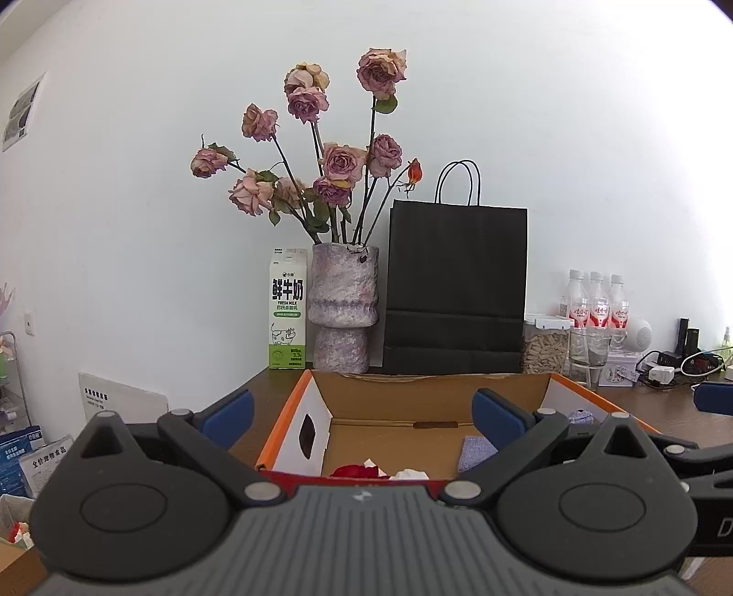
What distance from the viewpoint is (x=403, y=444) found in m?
0.372

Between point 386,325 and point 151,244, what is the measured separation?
0.658 m

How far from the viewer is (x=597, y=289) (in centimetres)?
63.7

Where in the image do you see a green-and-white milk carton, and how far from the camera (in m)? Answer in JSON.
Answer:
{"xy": [288, 308], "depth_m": 0.648}

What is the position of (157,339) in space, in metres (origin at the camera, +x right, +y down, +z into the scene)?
(-0.554, 0.086, 0.799)

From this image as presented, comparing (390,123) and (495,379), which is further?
(390,123)

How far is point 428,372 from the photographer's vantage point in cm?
61.0

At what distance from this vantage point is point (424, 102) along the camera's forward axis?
67.2cm

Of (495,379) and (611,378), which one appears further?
(611,378)

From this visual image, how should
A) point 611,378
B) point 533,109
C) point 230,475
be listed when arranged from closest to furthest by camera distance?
point 230,475 → point 611,378 → point 533,109

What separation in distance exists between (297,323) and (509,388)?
15.94 inches

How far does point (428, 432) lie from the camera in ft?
1.333

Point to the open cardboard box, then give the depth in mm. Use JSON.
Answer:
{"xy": [435, 399], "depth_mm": 420}

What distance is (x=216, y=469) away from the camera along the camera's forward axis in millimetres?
65

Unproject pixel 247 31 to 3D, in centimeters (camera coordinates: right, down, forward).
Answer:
(-32.9, -77.8, 69.2)

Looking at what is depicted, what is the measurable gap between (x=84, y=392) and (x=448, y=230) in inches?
47.71

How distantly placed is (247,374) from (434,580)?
80.2cm

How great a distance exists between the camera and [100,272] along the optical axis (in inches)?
31.75

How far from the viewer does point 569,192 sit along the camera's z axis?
656mm
